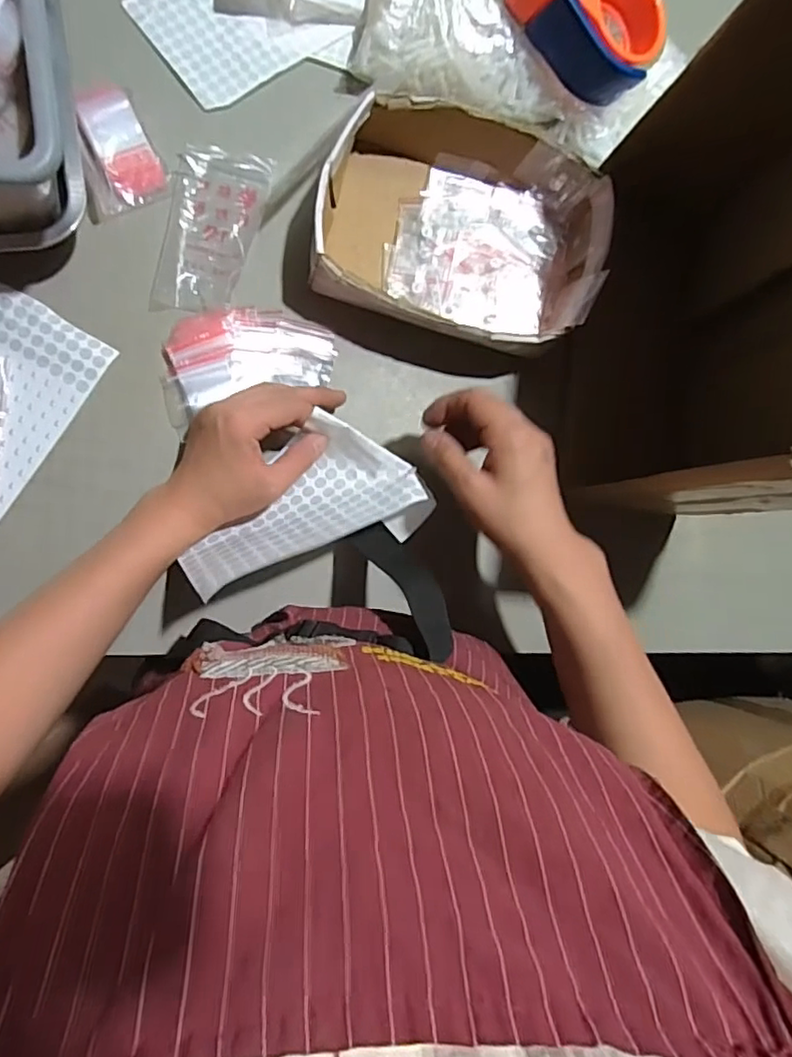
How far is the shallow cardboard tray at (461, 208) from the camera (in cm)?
49.7
